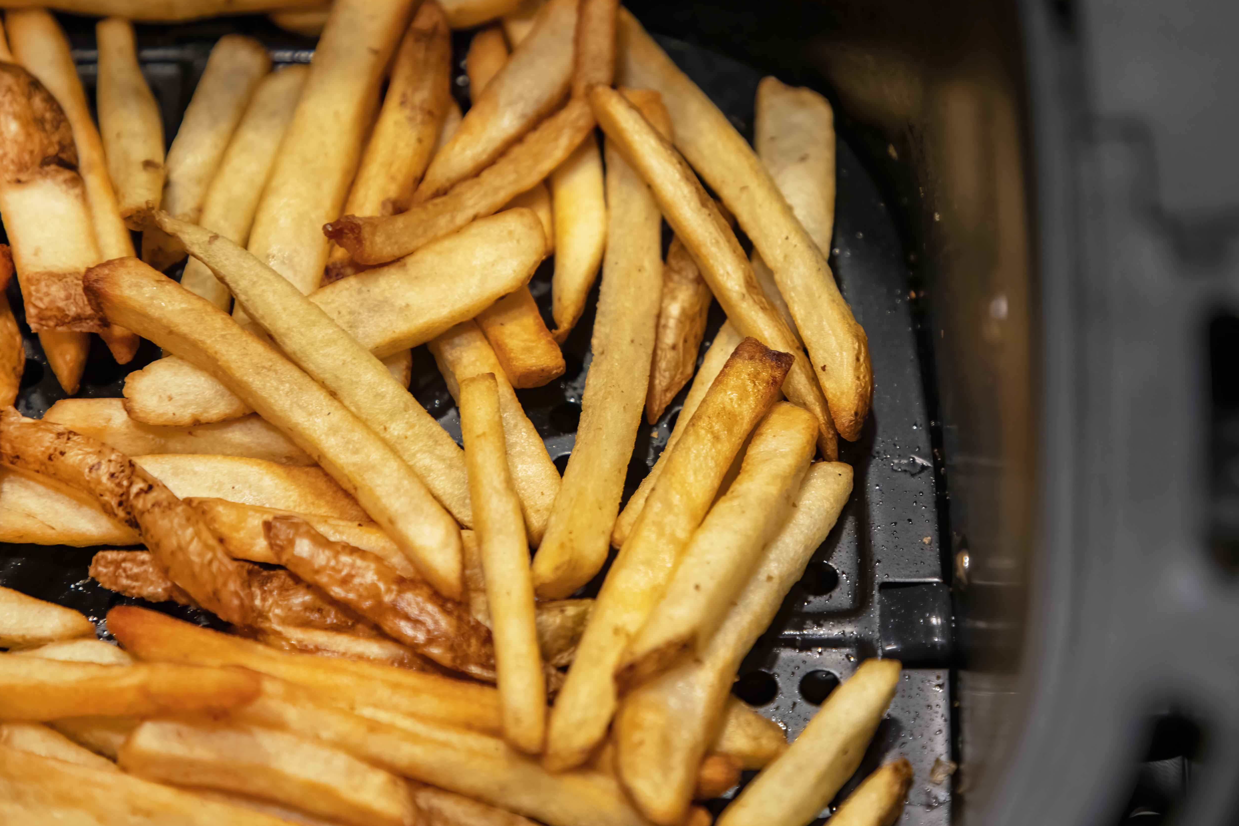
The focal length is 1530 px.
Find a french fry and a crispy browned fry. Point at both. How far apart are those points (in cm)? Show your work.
French fry: at (607, 389), depth ≈ 27.0 cm
Crispy browned fry: at (659, 545), depth ≈ 24.9 cm
Difference in the image plane ≈ 2.7 cm
Depth difference = 27.0 - 24.9 = 2.1 cm
Straight-line distance = √(difference in the image plane² + depth difference²) = √(2.7² + 2.1²) = 3.4 cm
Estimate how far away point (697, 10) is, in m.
0.337
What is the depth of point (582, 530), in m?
0.256
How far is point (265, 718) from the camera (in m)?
0.239
